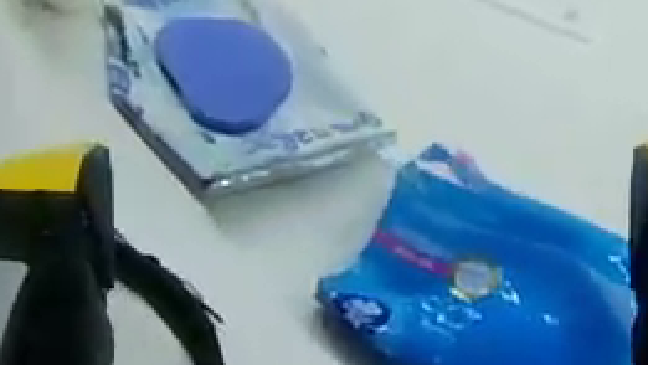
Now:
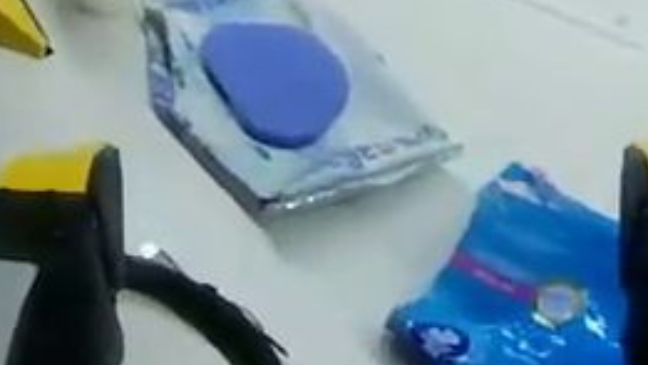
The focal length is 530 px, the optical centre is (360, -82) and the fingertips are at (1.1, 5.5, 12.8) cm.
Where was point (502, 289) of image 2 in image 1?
[421, 264]
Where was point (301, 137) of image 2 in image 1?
[244, 124]
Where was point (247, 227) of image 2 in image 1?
[191, 206]
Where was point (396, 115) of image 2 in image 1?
[334, 103]
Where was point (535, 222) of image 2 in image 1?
[454, 202]
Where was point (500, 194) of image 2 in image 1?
[418, 174]
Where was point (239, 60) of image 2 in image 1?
[190, 53]
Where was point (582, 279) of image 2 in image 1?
[497, 257]
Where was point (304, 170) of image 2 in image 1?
[244, 153]
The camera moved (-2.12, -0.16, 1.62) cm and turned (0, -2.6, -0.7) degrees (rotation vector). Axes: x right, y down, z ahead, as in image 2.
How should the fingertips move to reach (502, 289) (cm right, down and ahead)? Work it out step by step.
Same point in image 1: (421, 264)
Lens distortion: too large to triangulate
Estimated depth ≈ 14.6 cm
Right of the camera ≈ 4.9 cm
Down from the camera ≈ 12.9 cm
Offset = (right, down, depth) - fingertips = (4.9, 12.9, 14.6) - (1.1, 5.5, 12.8) = (3.8, 7.4, 1.8) cm
If I closed now, would that point be between the fingertips? no
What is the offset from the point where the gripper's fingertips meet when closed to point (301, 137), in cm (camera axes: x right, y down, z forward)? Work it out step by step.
Same point in image 1: (244, 124)
Lens distortion: too large to triangulate
Estimated depth ≈ 24.5 cm
Right of the camera ≈ -2.9 cm
Down from the camera ≈ 10.8 cm
Offset = (right, down, depth) - fingertips = (-2.9, 10.8, 24.5) - (1.1, 5.5, 12.8) = (-4.0, 5.3, 11.7) cm
If I closed now, would that point be between the fingertips? no
